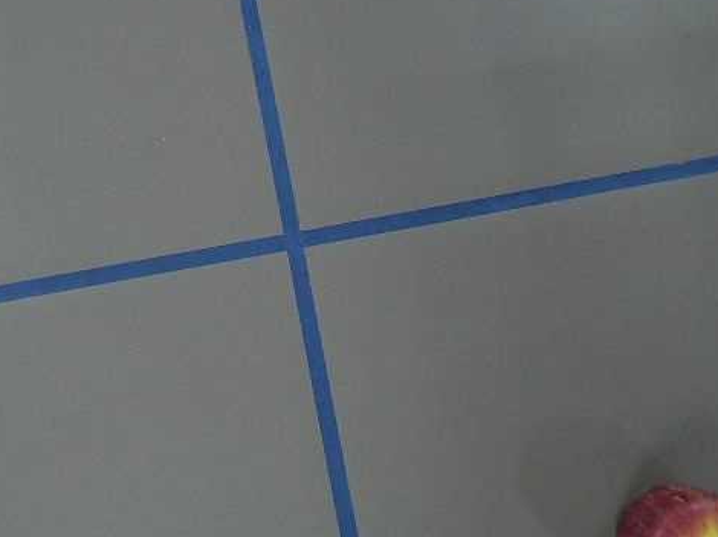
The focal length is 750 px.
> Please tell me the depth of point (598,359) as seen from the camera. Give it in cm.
About 43 centimeters
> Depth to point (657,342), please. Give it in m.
About 0.43 meters
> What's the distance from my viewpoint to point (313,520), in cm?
About 42 centimeters
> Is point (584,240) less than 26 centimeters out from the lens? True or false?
False
